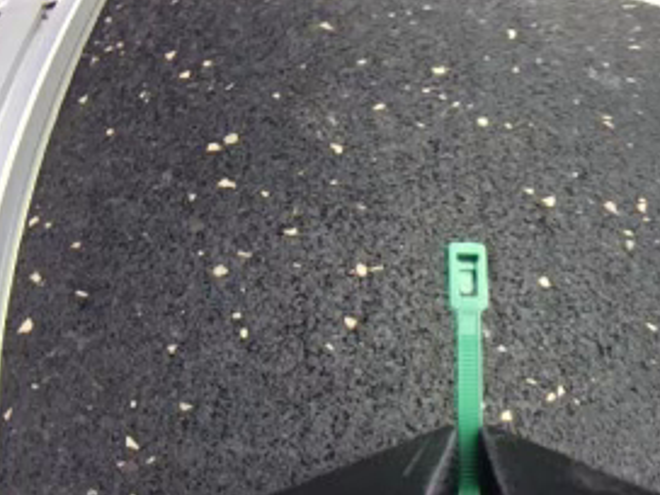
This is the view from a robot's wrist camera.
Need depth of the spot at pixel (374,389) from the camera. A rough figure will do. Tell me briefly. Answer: The distance from the camera to the spot at pixel (374,389) is 20 cm.
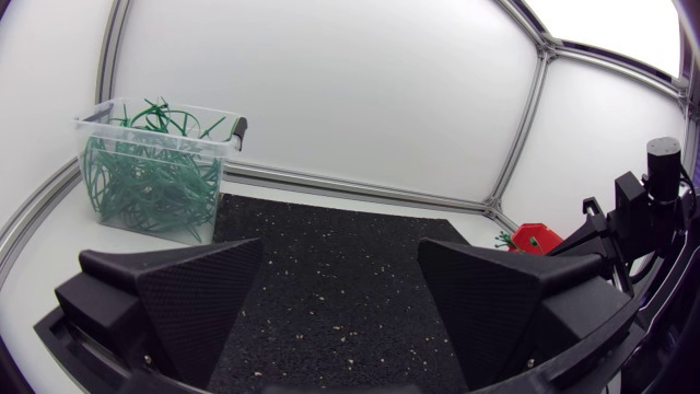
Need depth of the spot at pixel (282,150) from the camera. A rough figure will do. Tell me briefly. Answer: The distance from the camera to the spot at pixel (282,150) is 60 cm.
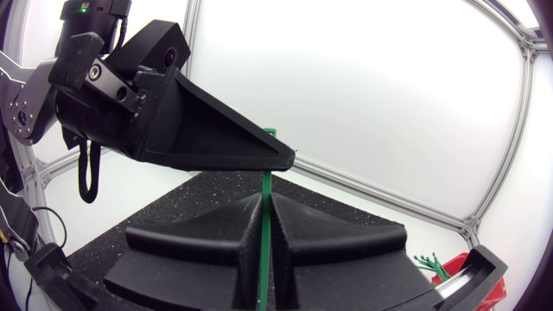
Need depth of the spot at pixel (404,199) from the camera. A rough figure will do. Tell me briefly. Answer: The distance from the camera to the spot at pixel (404,199) is 53 cm.
